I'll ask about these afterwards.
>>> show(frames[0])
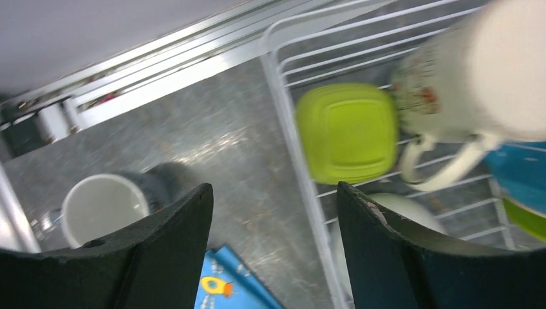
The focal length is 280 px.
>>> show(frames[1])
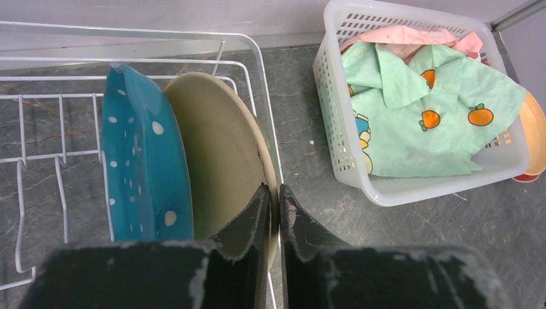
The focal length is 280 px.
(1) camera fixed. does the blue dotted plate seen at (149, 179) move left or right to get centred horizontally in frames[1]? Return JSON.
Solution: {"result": "right"}
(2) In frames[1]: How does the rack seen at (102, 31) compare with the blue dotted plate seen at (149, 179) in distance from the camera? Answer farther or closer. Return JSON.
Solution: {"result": "farther"}
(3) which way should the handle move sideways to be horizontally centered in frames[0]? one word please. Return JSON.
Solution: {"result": "left"}
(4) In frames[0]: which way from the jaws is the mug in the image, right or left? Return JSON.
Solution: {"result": "right"}
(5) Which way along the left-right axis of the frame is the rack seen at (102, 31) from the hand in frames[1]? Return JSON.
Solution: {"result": "left"}
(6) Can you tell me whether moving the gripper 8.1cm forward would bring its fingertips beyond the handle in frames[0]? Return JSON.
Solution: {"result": true}
